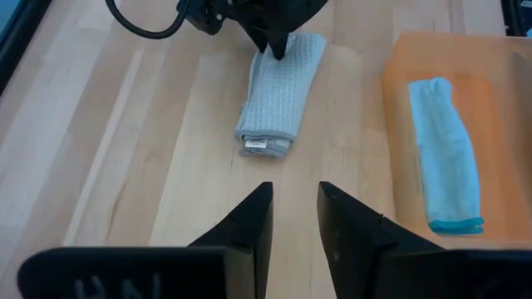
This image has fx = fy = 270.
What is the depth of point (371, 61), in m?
0.410
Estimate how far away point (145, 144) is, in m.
0.343
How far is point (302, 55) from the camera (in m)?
0.364
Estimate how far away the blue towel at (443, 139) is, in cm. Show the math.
Physical size ≈ 19.8 cm
Opposite edges: (435, 78), (457, 233)
Size in pixels = √((457 − 435)² + (233 − 78)²) = 157 px
Depth = focal length × physical size ÷ size in pixels = 270 × 19.8 ÷ 157 = 34.1 cm
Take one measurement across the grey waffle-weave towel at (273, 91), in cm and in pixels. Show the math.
Physical size ≈ 7.8 cm
Opposite edges: (249, 84), (305, 102)
Size in pixels = √((305 − 249)² + (102 − 84)²) = 59 px
